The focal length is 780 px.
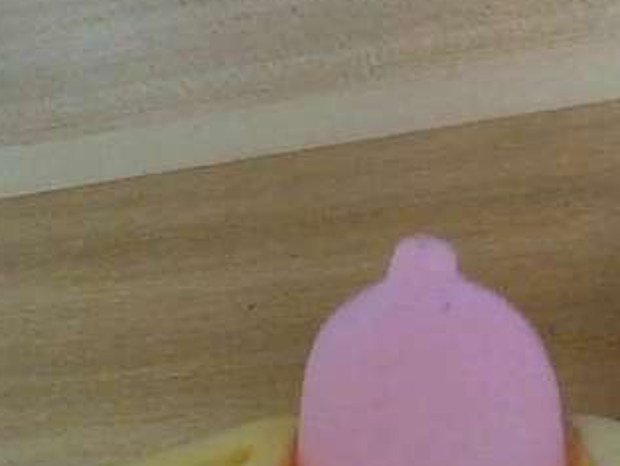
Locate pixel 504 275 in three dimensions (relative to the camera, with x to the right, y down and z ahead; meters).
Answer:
(0.028, 0.006, 0.111)

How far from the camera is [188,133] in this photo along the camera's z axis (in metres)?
0.132

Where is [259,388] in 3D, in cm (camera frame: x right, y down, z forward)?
(-0.7, 2.2, 11.3)

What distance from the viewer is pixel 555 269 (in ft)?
0.360

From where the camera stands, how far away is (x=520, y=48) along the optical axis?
4.90 inches

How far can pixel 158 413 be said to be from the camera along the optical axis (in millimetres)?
116

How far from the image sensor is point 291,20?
136 millimetres

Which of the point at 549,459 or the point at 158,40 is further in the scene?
the point at 158,40

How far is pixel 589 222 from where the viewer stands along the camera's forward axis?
0.365 feet

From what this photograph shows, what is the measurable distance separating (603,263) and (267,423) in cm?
5.3

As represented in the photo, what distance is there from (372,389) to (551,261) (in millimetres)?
44

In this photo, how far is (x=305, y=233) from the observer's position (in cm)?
12.1

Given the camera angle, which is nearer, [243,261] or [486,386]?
[486,386]

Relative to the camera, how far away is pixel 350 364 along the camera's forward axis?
3.23 inches

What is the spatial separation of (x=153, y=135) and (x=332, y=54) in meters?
0.033

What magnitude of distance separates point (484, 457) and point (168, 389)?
0.184ft

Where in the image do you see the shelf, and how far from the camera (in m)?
(34,334), 0.125 m

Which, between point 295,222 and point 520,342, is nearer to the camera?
point 520,342
